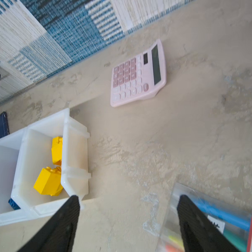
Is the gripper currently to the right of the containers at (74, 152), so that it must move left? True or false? true
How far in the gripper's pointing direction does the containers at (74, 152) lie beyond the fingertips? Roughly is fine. ~17cm
